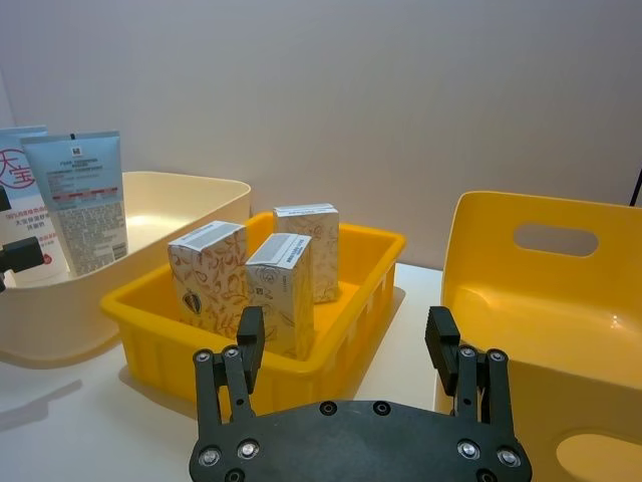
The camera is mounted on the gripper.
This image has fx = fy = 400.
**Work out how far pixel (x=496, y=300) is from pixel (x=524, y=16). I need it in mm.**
294 mm

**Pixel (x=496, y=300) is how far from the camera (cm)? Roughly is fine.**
44 cm

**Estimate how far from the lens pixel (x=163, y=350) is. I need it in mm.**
276 mm

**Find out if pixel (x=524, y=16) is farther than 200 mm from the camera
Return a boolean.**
true

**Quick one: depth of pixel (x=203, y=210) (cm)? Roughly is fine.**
61 cm

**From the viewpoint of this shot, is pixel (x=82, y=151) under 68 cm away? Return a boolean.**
true

